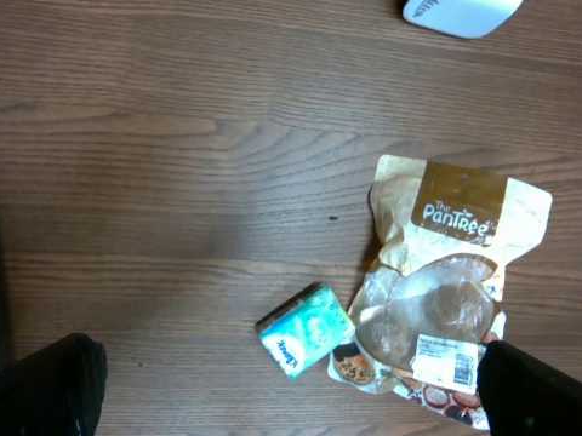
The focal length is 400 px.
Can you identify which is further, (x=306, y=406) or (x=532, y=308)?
(x=532, y=308)

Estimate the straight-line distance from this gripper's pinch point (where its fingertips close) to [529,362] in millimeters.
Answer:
52

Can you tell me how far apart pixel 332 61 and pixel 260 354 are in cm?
28.1

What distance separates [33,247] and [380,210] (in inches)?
12.01

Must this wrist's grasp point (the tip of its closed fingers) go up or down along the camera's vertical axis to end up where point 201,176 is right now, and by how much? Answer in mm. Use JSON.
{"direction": "up", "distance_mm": 71}

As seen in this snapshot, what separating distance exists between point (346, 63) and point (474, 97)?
137mm

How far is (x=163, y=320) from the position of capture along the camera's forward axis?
1.143ft

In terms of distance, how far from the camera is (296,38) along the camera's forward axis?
0.357 meters

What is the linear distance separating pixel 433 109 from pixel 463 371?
24.1 cm

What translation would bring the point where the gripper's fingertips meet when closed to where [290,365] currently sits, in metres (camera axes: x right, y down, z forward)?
(0.001, 0.094, 0.247)

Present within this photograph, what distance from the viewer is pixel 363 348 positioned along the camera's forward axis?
1.192 feet

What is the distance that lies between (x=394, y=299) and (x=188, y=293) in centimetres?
18.6

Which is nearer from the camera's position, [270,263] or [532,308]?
[270,263]

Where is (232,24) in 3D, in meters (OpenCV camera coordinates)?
(-0.052, -0.171, 0.346)

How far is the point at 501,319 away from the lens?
13.55 inches

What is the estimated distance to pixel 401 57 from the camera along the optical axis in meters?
0.376

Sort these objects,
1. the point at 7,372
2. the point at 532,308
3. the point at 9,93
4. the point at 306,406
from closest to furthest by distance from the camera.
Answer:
the point at 7,372, the point at 9,93, the point at 306,406, the point at 532,308

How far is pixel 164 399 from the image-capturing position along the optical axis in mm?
352

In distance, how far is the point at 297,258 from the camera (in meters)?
0.368

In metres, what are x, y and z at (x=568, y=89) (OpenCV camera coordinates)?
(0.291, -0.136, 0.412)

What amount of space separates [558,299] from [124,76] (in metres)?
0.487

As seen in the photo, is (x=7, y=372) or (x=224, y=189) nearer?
(x=7, y=372)

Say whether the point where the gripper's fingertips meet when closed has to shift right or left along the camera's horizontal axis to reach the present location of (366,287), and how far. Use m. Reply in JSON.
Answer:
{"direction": "right", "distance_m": 0.072}

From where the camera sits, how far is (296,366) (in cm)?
34.3

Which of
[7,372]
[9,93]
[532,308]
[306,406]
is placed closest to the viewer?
[7,372]

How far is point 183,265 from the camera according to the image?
34.9cm

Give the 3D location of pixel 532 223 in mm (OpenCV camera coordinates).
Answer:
(206, 5, 335)
